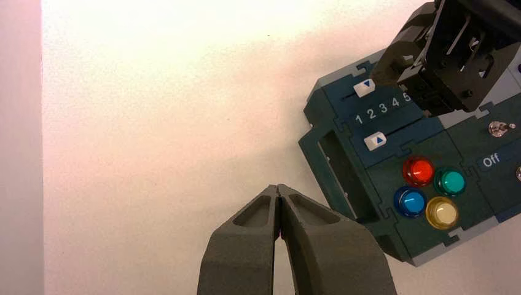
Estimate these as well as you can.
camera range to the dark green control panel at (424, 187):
276 millimetres.
